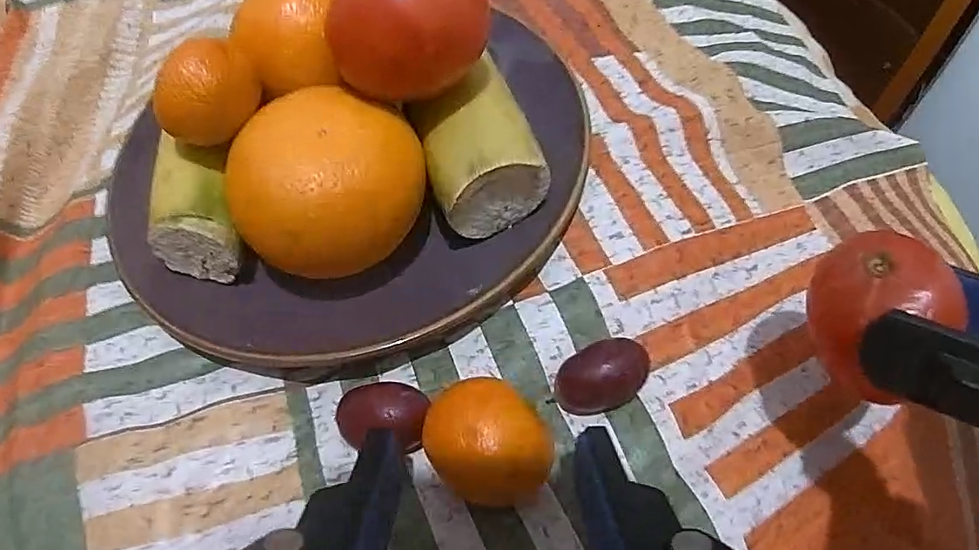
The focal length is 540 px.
1. Determine the physical width of the small orange at x=486, y=442. Reply in plain English.
Somewhere near 0.034 metres.
2. Tell which is farther away: the small orange at x=486, y=442 or the dark purple plate at x=269, y=320. Reply in plain English.
The dark purple plate, by depth.
3. Tell me the distance from the viewpoint to the red tomato at x=873, y=273. Reply in plain English.
0.105 metres or so.
